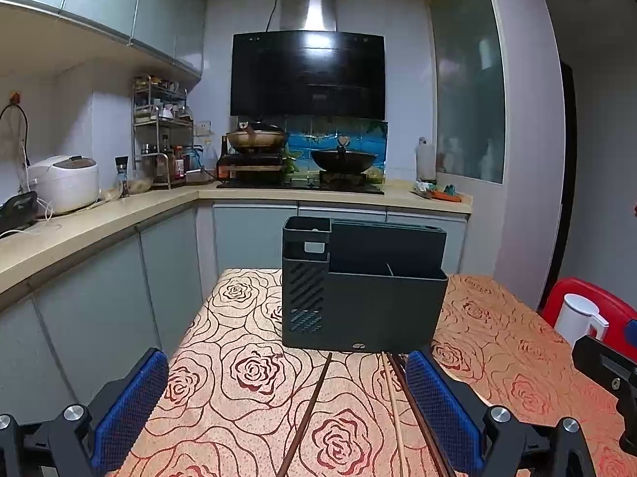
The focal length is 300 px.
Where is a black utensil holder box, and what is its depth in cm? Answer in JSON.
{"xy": [363, 286], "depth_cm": 34.2}
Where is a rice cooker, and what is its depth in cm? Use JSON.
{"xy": [65, 182], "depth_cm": 76.9}
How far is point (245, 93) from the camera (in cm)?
140.2
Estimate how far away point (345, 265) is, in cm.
37.9
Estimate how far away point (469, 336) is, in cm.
39.7
